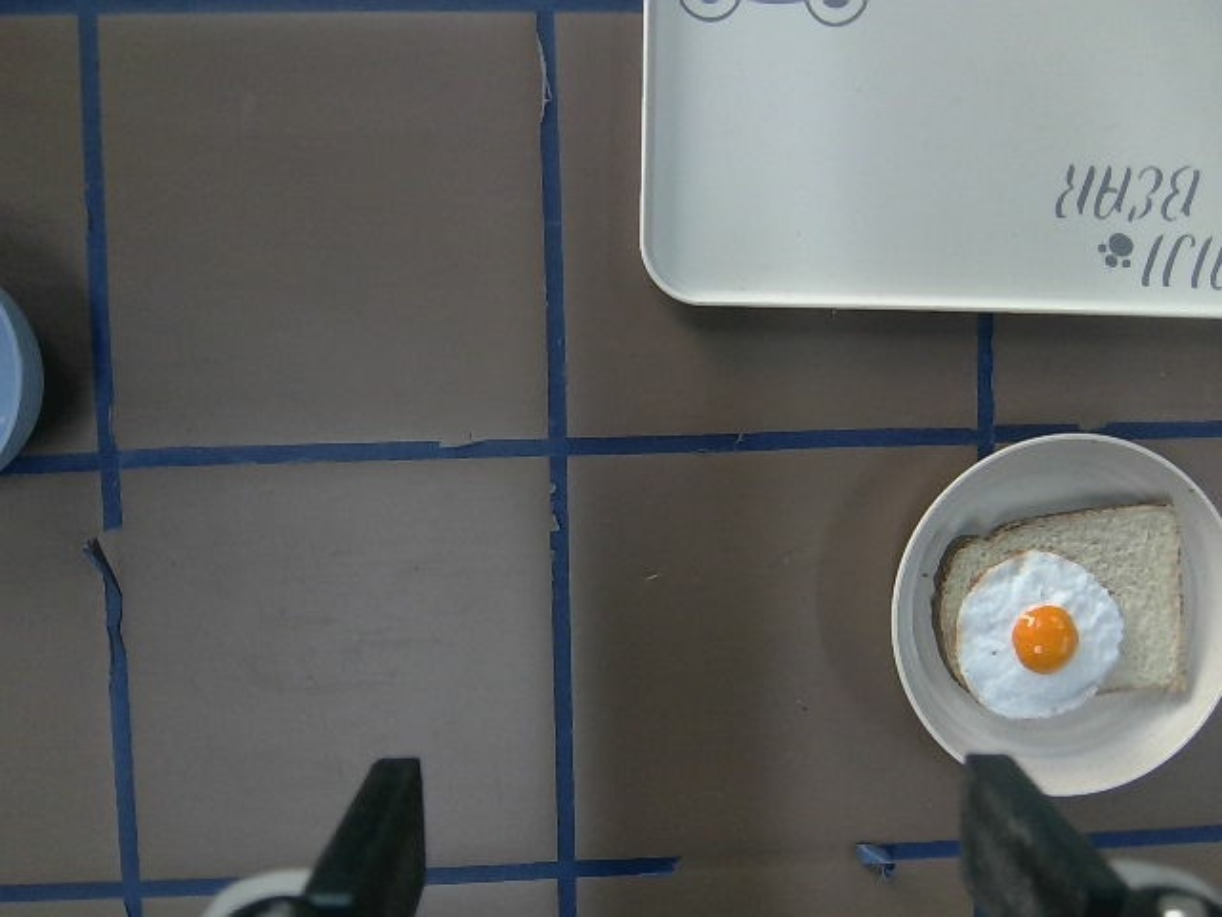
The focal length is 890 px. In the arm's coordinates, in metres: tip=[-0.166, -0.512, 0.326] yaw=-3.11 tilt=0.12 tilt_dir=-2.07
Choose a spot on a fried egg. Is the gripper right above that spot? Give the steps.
Fried egg: at (1041, 629)
Where the gripper would land: (607, 561)
Offset right in the image ≈ 0.229 m
Offset up in the image ≈ -0.038 m
Image right, in the arm's axes = (cos(yaw), sin(yaw)) = (cos(-3.11), sin(-3.11)) = (-1.000, -0.032)
Image up, in the arm's axes = (-sin(yaw), cos(yaw)) = (0.032, -1.000)
Move = offset right · image right + offset up · image up = 0.229 · (-1.000, -0.032) + (-0.038) · (0.032, -1.000) = (-0.230, 0.031) m
Goal = tip + move = (-0.166, -0.512) + (-0.230, 0.031) = (-0.396, -0.481) m
Distance to move = √((-0.230)² + 0.031²) = 0.232 m
Lined up (within 0.02 m)? 0.232 ≥ 0.02, so no
